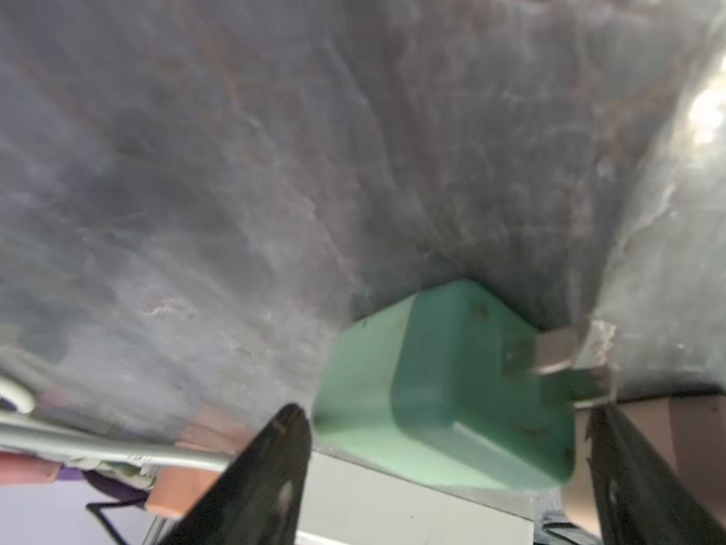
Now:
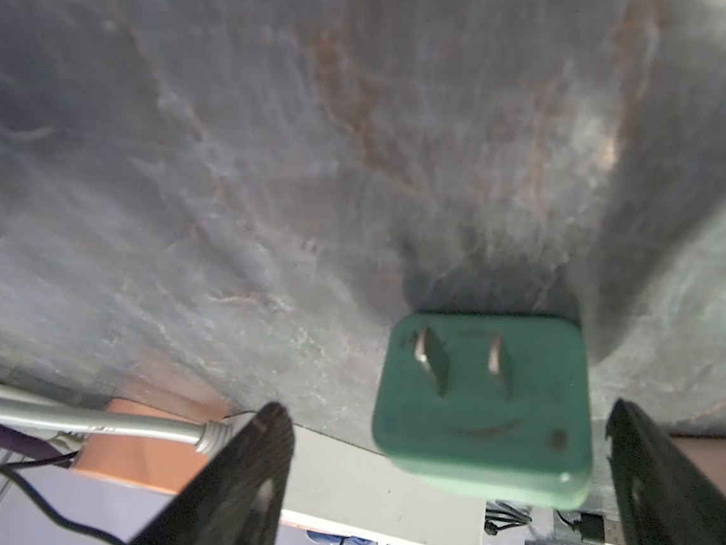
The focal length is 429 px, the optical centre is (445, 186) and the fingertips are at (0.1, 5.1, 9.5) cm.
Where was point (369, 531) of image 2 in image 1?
out of view
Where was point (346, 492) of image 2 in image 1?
[366, 516]
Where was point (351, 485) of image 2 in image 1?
[371, 509]
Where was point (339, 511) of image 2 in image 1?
[359, 536]
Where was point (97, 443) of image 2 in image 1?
[163, 478]
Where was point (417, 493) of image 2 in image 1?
[445, 516]
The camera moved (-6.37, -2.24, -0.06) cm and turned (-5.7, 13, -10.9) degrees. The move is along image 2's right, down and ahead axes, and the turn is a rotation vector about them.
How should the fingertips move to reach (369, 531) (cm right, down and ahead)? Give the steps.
Match in image 1: out of view, so can't triangulate
Depth ~ 20.9 cm
Right of the camera ~ -3.7 cm
Down from the camera ~ 15.8 cm
Offset = (right, down, depth) - fingertips = (-3.7, 15.8, 20.9) - (0.1, 5.1, 9.5) = (-3.8, 10.7, 11.4) cm
Would closing now pinch that exact spot? no
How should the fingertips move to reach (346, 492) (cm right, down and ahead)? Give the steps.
Match in image 1: (366, 516)
Lens distortion: small
With the camera's turn undone = (366, 516) rotated by (5.7, -13, 10.9) degrees = (209, 447)
Parallax in x = 209 - 346 = -137 px
Pixels from centre = 209 - 445 = -236 px
Depth = (focal length * move right - pixels from centre * move ahead) / parallax = (429 * (-6.37) - (-236) * (-0.06)) / (-137) = (-2732.73 - 14.16) / (-137) = -2746.89 / (-137) = 20.1 cm
Right of the camera ~ -4.6 cm
Down from the camera ~ 13.5 cm
Offset = (right, down, depth) - fingertips = (-4.6, 13.5, 20.1) - (0.1, 5.1, 9.5) = (-4.7, 8.4, 10.6) cm
Would closing now pinch that exact spot? no
